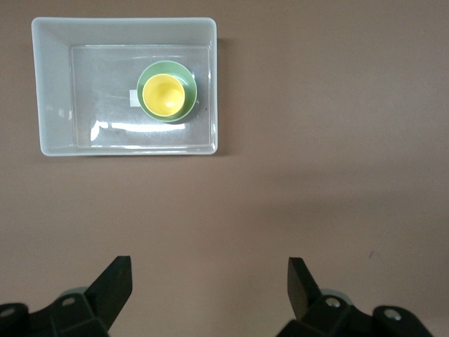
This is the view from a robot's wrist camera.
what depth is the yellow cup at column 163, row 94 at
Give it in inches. about 20.6 inches
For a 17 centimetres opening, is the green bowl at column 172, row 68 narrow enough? yes
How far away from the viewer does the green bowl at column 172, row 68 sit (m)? about 0.545 metres
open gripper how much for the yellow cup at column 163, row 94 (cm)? about 7.9 centimetres
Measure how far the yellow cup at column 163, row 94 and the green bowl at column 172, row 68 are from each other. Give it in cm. about 6.4 centimetres
